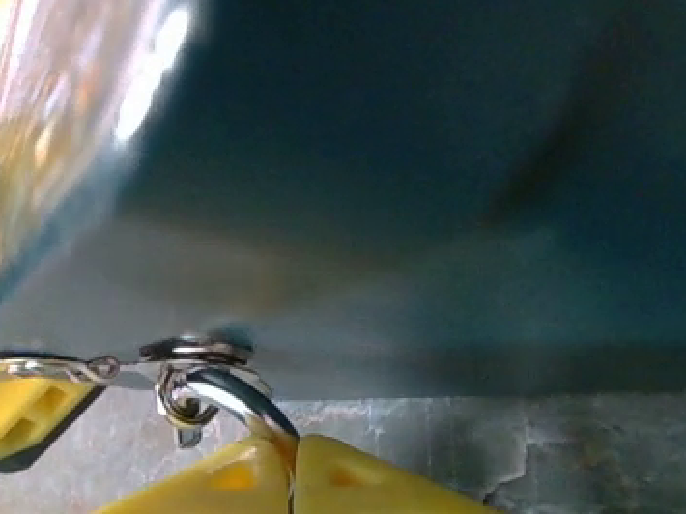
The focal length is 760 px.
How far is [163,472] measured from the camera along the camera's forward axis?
0.235 m

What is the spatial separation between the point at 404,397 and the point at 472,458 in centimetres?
1.6

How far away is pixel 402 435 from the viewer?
13.4cm

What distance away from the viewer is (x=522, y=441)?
11.0 cm

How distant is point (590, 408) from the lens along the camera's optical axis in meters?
0.101

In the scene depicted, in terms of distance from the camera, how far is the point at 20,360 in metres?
0.104

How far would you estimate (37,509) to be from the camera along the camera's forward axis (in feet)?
1.295

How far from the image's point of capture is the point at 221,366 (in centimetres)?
9.5

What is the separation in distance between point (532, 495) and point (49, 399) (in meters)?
0.136

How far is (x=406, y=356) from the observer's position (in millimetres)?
95

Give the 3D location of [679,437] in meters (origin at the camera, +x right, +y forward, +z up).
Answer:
(0.038, 0.089, -0.020)

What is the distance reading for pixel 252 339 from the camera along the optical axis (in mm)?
89

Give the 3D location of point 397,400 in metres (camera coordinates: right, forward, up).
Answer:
(0.009, 0.138, -0.025)

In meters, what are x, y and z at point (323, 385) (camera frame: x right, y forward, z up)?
(-0.003, 0.123, -0.020)

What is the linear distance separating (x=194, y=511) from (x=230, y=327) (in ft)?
0.063
